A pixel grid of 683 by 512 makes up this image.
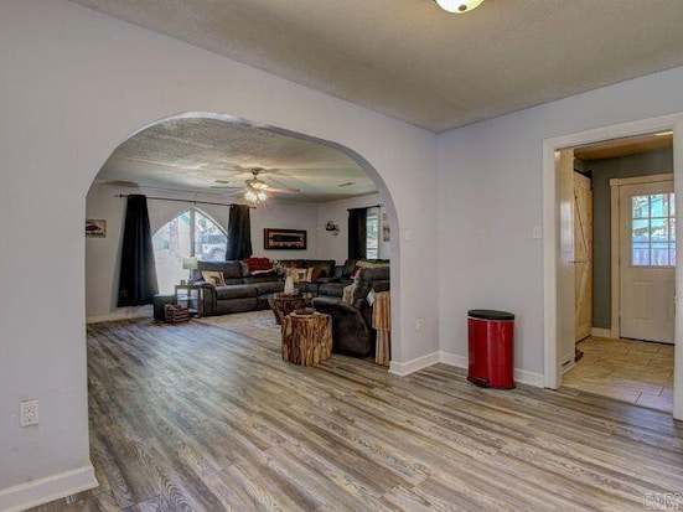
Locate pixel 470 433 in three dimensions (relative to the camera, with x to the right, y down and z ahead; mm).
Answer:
(863, 1186, 2482)

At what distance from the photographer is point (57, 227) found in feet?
6.29

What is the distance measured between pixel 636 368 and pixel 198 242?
25.2 ft

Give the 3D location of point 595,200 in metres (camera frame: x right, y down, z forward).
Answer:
(3.57, -0.78, 5.20)

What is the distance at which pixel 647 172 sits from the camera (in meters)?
4.77

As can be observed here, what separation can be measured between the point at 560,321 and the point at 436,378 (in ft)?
4.16

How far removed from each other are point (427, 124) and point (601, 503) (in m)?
3.30

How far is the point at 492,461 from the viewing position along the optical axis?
214 cm

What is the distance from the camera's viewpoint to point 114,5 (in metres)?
1.99

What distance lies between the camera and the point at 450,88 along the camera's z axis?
9.76 feet

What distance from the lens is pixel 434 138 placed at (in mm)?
4097

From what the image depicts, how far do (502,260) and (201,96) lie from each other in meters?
2.95

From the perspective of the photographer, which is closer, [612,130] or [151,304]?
[612,130]

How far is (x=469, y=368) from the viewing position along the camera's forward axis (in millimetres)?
3464

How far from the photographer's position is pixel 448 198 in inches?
159

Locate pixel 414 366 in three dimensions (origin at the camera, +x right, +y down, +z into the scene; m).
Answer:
(0.75, 1.12, 3.78)

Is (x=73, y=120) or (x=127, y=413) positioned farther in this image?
(x=127, y=413)

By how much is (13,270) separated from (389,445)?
225 cm

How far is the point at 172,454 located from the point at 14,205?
1611 mm

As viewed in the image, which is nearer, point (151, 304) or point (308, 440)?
point (308, 440)

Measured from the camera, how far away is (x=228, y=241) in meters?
8.34

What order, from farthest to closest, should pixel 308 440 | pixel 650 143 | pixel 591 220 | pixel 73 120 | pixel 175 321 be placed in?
pixel 175 321
pixel 591 220
pixel 650 143
pixel 308 440
pixel 73 120

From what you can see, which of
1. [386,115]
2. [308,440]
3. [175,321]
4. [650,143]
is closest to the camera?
[308,440]
